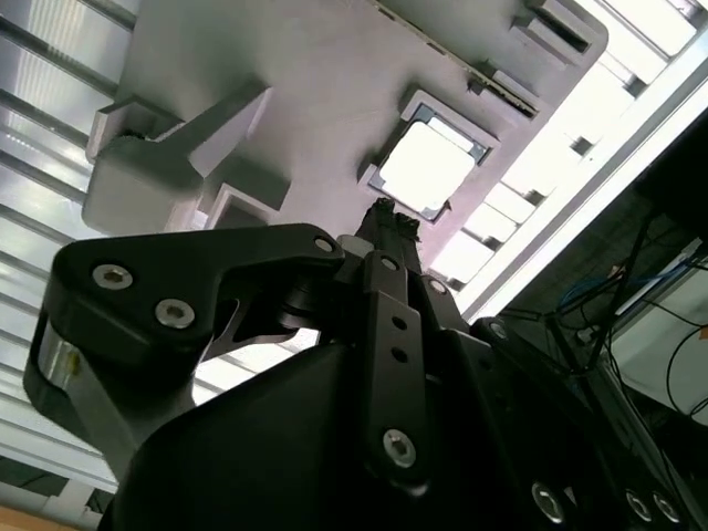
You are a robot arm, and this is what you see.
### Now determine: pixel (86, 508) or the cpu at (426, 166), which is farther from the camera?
Comparing the cpu at (426, 166) and pixel (86, 508), the more distant object is pixel (86, 508).

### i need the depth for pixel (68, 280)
The distance between the lens and pixel (68, 280) is 6.9 cm.

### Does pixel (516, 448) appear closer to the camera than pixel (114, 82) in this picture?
yes

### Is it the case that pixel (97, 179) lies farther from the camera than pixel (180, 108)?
no

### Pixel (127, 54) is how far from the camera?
The distance between the lens and pixel (127, 54) is 23.8 cm.

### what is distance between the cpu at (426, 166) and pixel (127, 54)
The direct distance between the cpu at (426, 166) and pixel (127, 54) works out to 17.5 cm.

